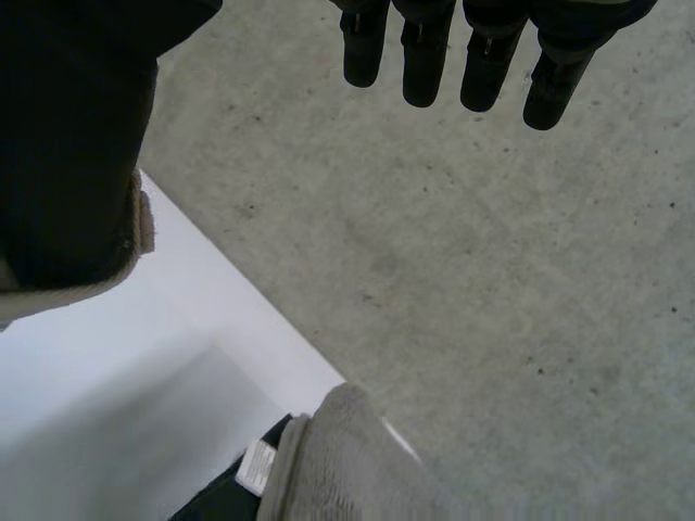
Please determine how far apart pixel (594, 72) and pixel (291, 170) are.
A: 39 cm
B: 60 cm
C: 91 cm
A
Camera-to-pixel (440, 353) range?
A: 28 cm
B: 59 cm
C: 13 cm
B
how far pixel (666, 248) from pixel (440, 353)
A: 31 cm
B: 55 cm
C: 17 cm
A
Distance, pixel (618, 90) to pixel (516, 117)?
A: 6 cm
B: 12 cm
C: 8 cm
B
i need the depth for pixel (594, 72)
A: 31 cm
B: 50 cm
B
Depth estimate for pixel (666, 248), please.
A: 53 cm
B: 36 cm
A
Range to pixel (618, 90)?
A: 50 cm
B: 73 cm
A
